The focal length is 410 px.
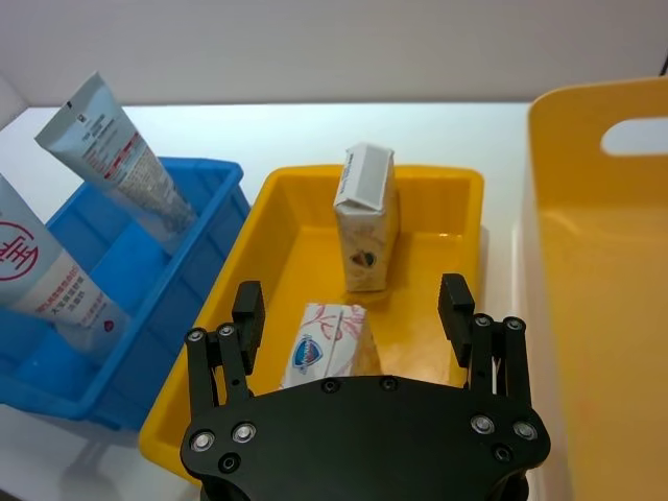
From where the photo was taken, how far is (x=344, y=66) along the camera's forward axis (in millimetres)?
504

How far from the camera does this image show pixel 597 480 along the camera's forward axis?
0.785 feet

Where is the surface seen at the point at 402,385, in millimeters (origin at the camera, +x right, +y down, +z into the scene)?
(20, 40, 120)

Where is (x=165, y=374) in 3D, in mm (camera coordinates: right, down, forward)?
(-135, 99, 324)

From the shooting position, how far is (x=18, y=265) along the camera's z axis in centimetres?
26.1

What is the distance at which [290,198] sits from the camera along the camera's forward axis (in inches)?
14.82

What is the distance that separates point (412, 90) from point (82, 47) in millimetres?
480

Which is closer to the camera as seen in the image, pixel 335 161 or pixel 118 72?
pixel 335 161

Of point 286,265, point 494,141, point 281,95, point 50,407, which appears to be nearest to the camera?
point 50,407

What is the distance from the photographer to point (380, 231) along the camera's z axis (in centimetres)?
27.7

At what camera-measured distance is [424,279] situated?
1.111ft

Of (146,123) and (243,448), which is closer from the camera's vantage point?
(243,448)

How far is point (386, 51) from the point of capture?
474mm

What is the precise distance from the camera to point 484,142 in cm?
44.4

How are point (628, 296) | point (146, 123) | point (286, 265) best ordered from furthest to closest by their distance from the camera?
point (146, 123) > point (286, 265) > point (628, 296)

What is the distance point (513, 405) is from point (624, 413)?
8.13 inches

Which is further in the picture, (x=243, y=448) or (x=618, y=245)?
(x=618, y=245)

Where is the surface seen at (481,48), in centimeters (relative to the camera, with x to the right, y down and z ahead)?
(15.8, -21.8, 44.2)

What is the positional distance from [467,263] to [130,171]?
271 mm

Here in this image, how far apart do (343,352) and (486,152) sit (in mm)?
318

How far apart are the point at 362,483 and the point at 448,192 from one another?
263 mm

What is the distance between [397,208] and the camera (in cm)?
32.9

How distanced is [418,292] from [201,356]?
21.7cm
